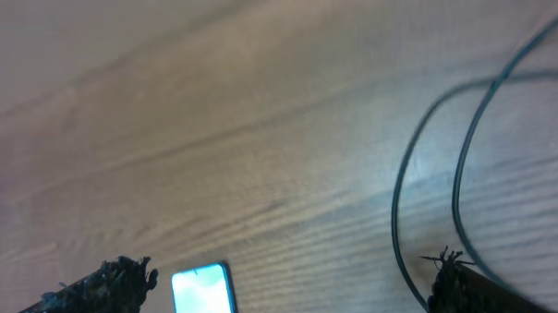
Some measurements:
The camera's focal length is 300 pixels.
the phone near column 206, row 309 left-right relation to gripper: left
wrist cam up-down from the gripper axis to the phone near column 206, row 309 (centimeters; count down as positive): 19.7
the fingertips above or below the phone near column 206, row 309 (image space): above
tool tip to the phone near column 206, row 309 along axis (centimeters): 14.9
